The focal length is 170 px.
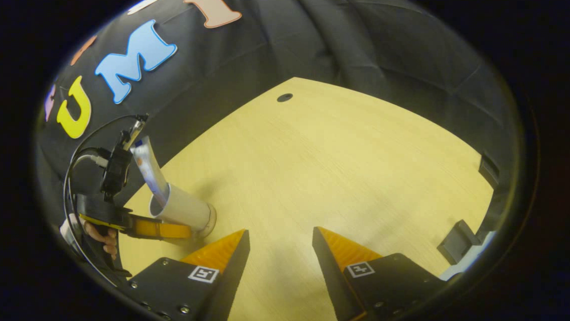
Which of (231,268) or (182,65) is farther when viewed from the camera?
(182,65)

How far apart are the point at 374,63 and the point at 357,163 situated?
0.51 m

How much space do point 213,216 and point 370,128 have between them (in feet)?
1.19

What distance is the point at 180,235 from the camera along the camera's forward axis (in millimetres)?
192

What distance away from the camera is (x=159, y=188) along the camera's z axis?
0.19 metres

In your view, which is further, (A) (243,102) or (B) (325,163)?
(A) (243,102)

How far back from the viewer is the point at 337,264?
0.262 ft

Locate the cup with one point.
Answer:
(185, 210)

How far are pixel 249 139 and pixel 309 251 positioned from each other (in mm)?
332

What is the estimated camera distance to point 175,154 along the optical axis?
0.61 meters

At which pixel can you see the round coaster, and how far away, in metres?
(212, 220), 0.268 metres

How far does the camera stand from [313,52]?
54.4 cm

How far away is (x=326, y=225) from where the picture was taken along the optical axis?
0.20 m

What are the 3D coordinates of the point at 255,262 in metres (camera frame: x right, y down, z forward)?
(-0.041, 0.171, 0.189)

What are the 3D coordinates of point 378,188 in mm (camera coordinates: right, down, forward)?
(136, 44, 201)

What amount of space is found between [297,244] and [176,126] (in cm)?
65.8

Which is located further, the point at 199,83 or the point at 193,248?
the point at 199,83

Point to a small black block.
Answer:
[454,237]

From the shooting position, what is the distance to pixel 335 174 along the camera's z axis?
24.8 cm

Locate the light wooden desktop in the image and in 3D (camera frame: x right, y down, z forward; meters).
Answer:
(356,152), at (0.123, -0.015, 0.257)

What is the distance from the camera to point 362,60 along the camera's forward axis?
453mm
